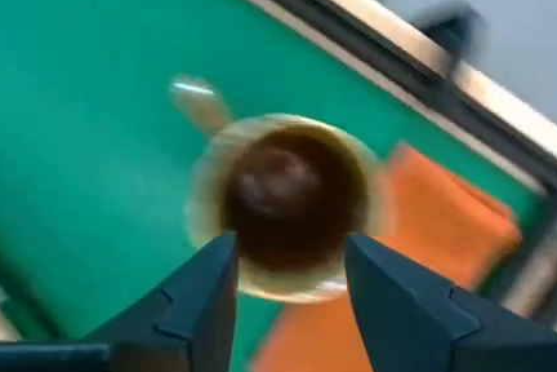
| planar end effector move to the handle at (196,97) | Left: 6.4 cm and up: 0.1 cm |
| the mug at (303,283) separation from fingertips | 14.7 cm |
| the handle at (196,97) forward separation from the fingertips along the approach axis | 23.7 cm |
